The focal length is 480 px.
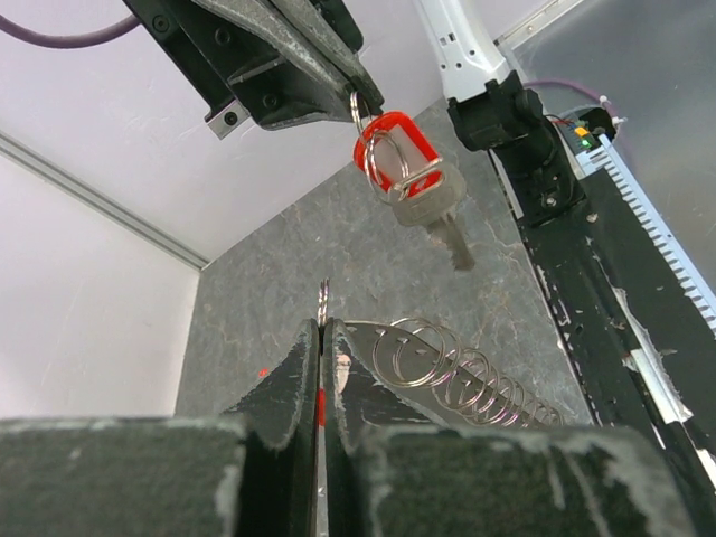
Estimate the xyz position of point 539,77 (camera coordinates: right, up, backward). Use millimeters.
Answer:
(262, 276, -715)

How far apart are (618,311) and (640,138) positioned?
0.215 metres

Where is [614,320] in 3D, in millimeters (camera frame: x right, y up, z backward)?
(246, -50, -477)

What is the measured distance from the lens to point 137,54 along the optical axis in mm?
793

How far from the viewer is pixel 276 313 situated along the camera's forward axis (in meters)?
0.844

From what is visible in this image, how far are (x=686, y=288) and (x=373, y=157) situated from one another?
427 millimetres

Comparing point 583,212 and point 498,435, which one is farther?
point 583,212

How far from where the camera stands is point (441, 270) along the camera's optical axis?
653 mm

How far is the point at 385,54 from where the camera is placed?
827 millimetres

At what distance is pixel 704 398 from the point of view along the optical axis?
0.401 m

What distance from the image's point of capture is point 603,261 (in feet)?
1.682

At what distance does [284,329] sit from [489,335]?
371mm

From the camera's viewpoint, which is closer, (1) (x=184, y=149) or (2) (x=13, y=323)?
(2) (x=13, y=323)

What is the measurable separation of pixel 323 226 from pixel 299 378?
2.622ft

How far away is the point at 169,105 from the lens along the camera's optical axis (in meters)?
0.866

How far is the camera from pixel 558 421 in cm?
45.6

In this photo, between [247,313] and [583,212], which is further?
[247,313]
